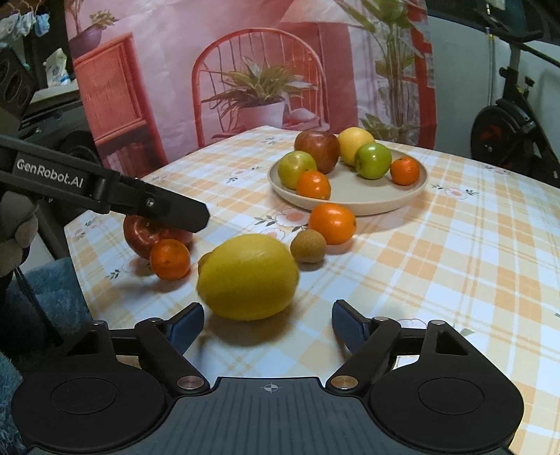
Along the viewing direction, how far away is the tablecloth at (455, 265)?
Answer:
roughly 17.3 centimeters
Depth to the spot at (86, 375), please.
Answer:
roughly 5.0 centimeters
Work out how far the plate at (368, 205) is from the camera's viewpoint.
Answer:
roughly 22.1 centimeters
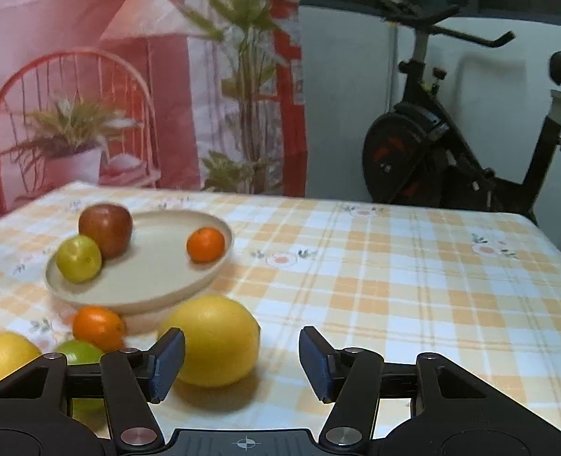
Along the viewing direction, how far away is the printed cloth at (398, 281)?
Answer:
roughly 30.7 centimeters
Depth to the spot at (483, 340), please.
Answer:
roughly 22.6 centimeters
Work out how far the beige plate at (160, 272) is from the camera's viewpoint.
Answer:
roughly 32.6 centimeters
